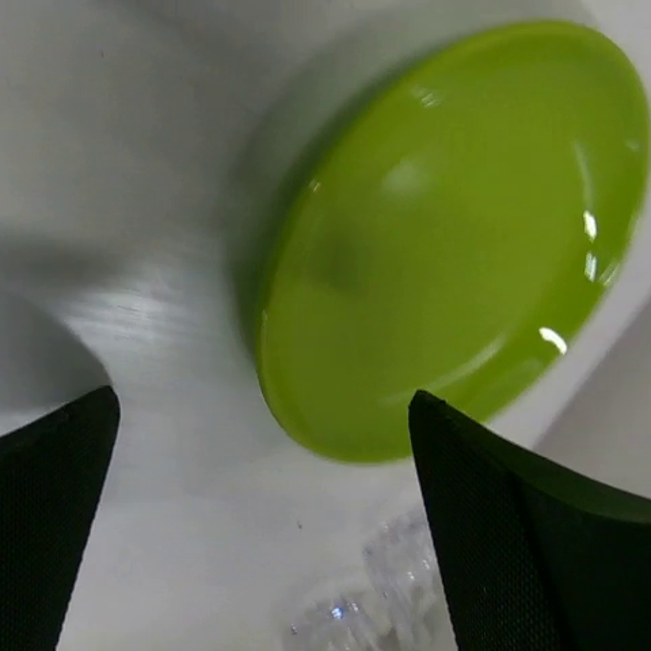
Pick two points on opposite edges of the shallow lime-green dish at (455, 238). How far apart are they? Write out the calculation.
Actual size ~ 14.3 cm
Opposite edges: (289, 432), (620, 50)
Size in the image = sqrt((620 - 289)**2 + (432 - 50)**2) = 505 px
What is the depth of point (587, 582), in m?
0.062
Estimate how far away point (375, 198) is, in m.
0.146
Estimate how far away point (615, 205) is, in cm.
18.4
